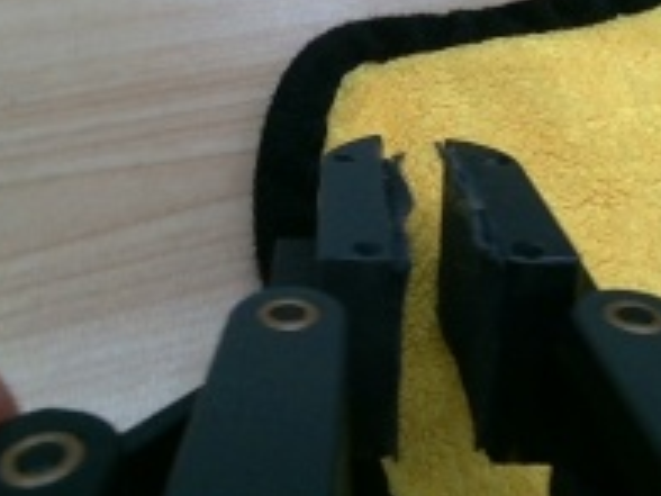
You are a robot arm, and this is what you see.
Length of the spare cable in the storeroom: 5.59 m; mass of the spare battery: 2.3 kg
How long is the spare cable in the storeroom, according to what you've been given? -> The spare cable in the storeroom is 5.59 m long.
Depth check: which is nearer the camera, the black hem near (291, 106) or the spot at (450, 369)? -> spot at (450, 369)
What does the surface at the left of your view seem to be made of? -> Light wood or wood-effect material
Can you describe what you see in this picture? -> The black jaws of a gripper are over a fuzzy yellow cloth with a black border, which lies on a pale wood-grain surface.
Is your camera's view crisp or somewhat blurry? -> Somewhat blurry
